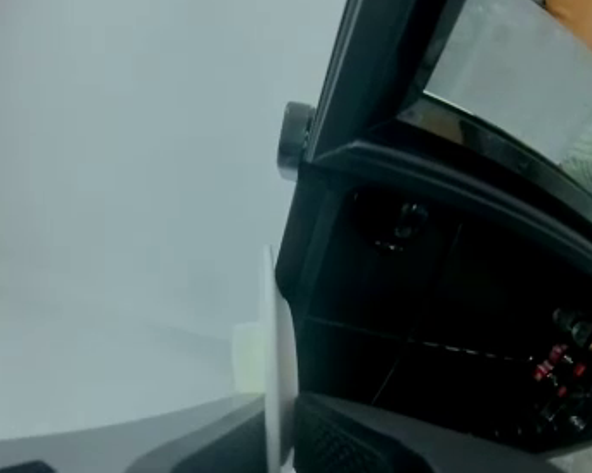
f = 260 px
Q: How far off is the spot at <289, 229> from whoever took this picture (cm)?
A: about 18.3 cm
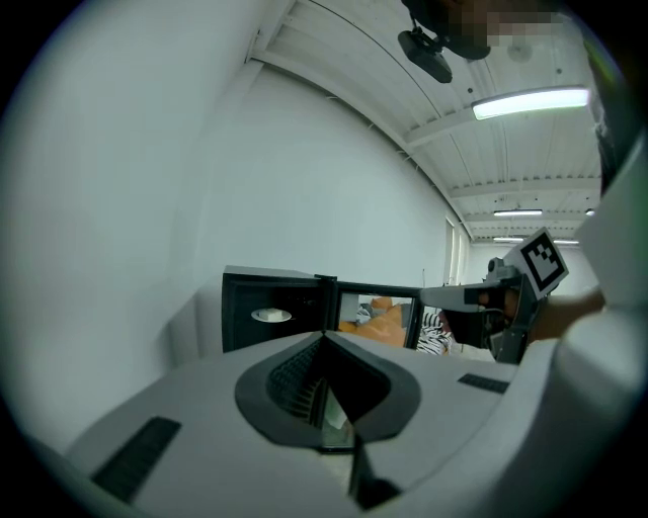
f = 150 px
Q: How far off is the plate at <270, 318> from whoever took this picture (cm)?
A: about 51.5 cm
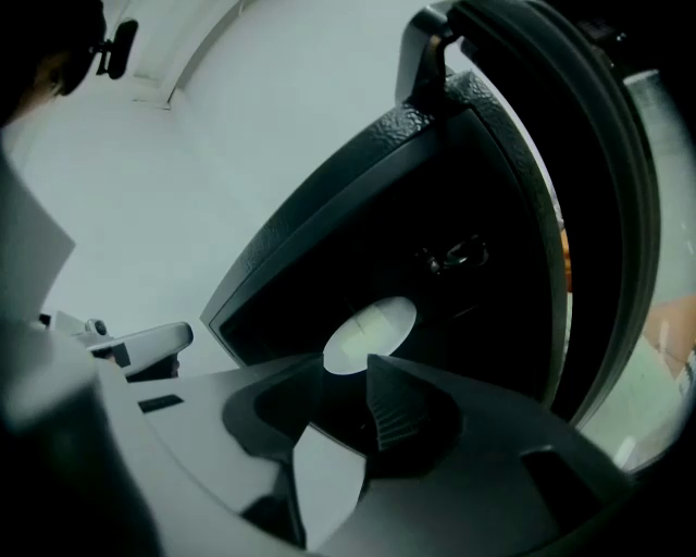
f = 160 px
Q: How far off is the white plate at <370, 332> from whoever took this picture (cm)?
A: about 19.2 cm
